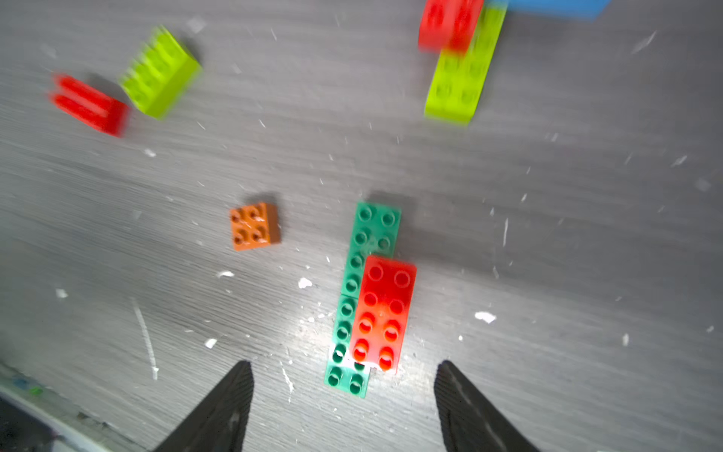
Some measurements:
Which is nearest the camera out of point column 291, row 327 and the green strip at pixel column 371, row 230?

green strip at pixel column 371, row 230

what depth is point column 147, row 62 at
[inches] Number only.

8.7

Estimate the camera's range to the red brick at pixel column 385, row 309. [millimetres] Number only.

157

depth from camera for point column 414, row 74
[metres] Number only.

0.190

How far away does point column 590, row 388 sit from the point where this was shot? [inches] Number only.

6.4

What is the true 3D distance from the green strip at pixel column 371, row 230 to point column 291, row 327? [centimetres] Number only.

10.6

